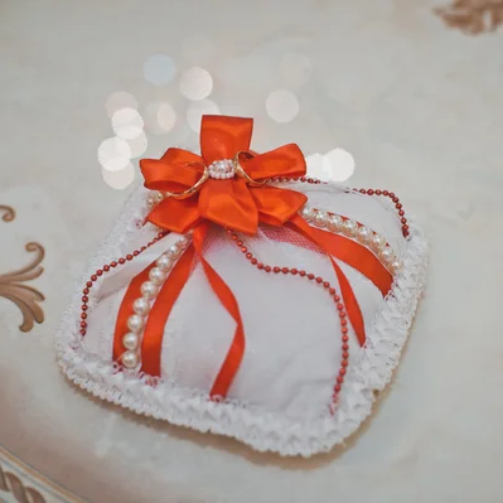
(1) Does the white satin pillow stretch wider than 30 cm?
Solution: no
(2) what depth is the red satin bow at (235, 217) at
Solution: ~42.6 cm
